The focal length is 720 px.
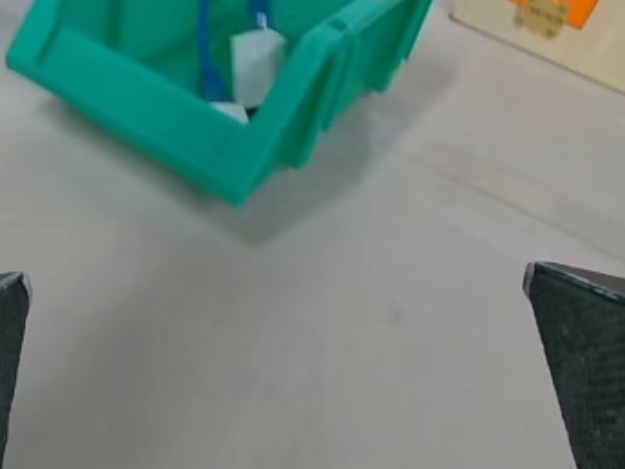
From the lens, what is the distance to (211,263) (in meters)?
0.27

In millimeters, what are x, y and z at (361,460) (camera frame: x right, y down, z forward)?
(14, 68, 221)

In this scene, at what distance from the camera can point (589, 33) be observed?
1.504ft

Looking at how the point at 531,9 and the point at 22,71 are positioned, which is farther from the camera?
the point at 531,9

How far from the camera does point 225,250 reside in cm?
27.2

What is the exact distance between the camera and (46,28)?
25.9 centimetres

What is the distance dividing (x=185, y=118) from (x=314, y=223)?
0.232ft

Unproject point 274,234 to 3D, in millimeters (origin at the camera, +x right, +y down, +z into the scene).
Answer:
(-16, 0, 286)

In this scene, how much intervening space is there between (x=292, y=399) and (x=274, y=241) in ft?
0.24

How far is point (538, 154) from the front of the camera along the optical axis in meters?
0.39

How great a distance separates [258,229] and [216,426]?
0.302 ft

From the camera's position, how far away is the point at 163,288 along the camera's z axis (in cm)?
24.9

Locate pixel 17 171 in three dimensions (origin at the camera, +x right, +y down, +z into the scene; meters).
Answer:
(-0.116, -0.025, 0.269)

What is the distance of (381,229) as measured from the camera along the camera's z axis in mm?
306

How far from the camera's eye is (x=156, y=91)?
264mm

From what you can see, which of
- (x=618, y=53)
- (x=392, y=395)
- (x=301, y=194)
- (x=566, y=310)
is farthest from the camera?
(x=618, y=53)

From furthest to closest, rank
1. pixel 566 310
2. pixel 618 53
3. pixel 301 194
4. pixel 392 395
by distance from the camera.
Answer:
pixel 618 53 → pixel 301 194 → pixel 392 395 → pixel 566 310

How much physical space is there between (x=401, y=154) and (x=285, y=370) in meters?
0.15

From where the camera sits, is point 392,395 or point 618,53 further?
point 618,53

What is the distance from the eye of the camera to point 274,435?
219mm

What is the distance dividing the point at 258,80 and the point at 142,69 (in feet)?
0.22

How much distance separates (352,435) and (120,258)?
10.1cm
